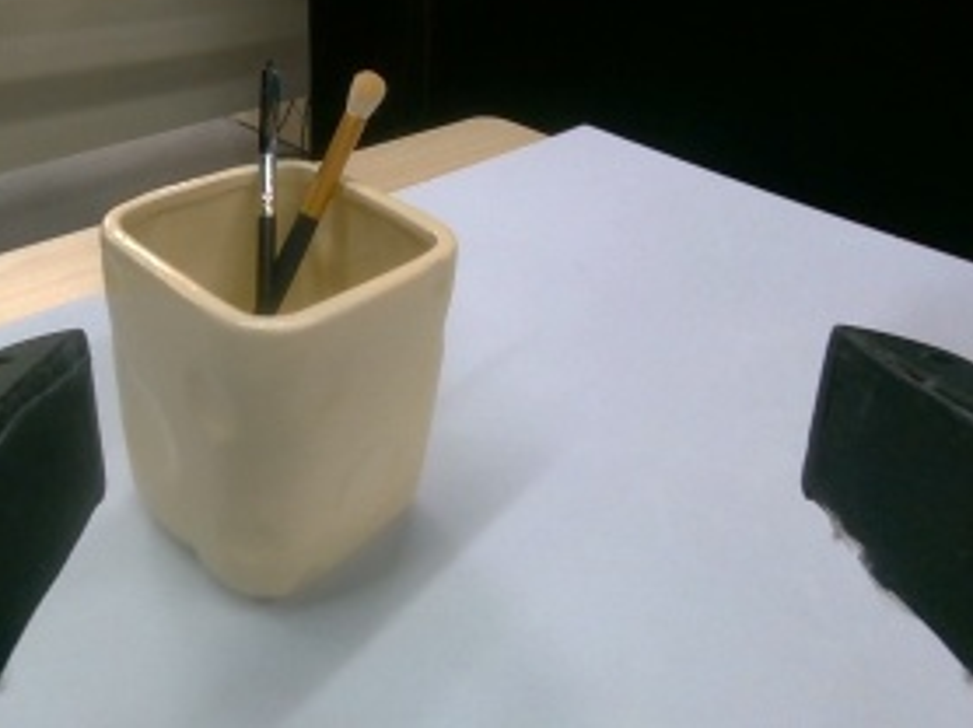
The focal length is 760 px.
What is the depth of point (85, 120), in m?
1.49
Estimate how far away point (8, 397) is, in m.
0.07
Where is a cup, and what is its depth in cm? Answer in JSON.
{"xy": [278, 404], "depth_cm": 18.8}
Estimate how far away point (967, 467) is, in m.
0.07
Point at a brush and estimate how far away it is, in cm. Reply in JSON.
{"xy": [365, 89], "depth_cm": 23.5}
